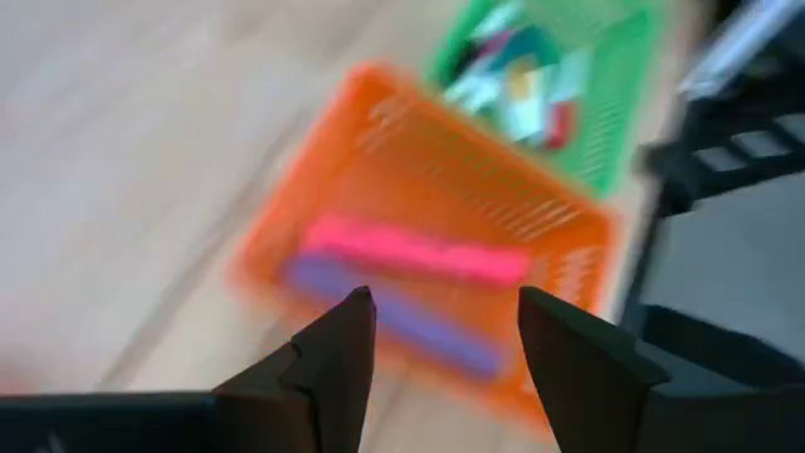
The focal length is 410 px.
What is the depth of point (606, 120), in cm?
23.8
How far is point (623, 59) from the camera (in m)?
0.25
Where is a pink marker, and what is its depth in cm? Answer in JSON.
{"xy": [386, 246], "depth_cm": 20.9}
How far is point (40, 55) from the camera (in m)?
0.19
